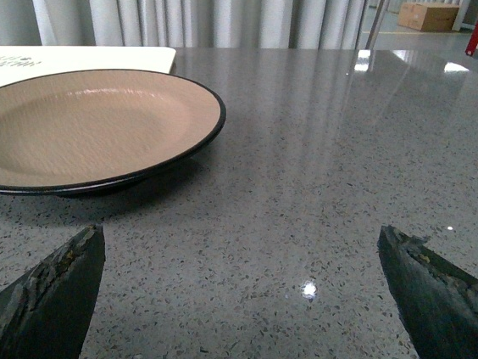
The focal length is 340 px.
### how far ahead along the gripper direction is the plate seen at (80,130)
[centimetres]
20.4

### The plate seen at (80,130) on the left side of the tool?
Yep.

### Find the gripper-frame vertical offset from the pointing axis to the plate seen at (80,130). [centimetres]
down by 6.2

